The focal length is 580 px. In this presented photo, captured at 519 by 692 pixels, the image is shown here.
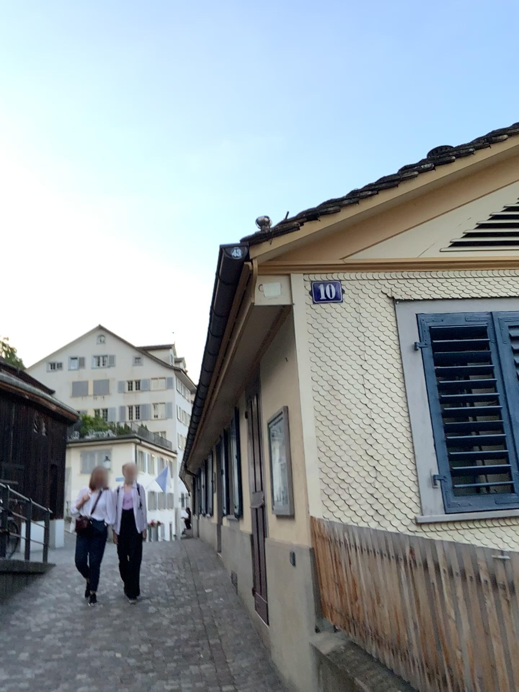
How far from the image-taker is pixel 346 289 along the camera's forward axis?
3875 mm

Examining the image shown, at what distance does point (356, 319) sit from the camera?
380 centimetres

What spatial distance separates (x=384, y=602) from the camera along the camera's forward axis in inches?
92.4

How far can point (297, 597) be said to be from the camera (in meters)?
3.44

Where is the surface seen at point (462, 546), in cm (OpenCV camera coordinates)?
(62, 63, 175)

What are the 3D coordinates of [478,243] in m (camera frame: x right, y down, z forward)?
(1.52, -0.66, 3.99)

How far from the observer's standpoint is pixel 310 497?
3.43m

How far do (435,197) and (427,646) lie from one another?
3.06 metres

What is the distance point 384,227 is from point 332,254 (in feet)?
1.41

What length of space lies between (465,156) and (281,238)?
142 cm

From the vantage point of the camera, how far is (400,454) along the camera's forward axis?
3.57 m

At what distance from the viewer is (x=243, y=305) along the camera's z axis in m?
4.18

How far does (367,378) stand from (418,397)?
0.34m

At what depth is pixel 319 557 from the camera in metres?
3.24

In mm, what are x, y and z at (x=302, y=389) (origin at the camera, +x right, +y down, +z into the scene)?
(277, 316, 3605)

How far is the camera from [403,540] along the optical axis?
6.91 ft

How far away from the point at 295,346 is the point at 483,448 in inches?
54.8
